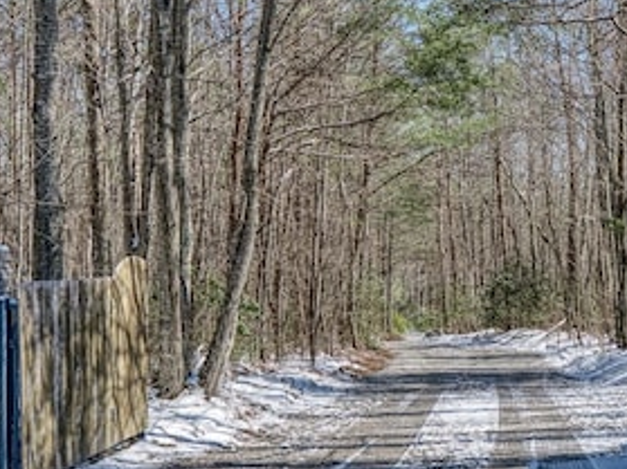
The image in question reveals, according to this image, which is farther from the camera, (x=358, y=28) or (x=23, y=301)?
(x=358, y=28)

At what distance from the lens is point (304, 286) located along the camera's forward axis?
1117 inches

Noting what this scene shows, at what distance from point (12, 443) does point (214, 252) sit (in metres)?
18.5

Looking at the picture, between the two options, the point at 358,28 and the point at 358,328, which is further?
the point at 358,328

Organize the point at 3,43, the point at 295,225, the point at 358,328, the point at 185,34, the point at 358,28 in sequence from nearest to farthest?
the point at 185,34
the point at 358,28
the point at 3,43
the point at 295,225
the point at 358,328

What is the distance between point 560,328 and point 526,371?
17.2 m

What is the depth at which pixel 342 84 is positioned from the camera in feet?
83.0

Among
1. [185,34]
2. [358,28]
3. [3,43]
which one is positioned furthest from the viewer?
[3,43]

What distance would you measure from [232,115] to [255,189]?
27.2 ft

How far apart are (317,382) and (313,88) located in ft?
20.8

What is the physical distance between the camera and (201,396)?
15.4 m

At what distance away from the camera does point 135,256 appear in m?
13.8

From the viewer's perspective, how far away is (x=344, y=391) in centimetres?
2027

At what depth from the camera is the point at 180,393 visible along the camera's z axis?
50.7 ft

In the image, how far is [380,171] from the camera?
1504 inches

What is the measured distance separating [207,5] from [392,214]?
20974mm

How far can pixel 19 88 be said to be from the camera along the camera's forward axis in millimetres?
26626

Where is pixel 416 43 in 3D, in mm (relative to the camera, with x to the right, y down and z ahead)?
(1929, -3555, 20700)

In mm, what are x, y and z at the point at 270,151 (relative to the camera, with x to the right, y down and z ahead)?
(-777, -1523, 20467)

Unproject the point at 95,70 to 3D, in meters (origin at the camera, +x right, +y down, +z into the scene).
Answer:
(-3.18, -2.40, 16.41)

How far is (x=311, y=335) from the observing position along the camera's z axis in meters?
25.9

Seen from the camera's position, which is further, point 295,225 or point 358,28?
point 295,225

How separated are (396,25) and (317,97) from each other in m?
4.72
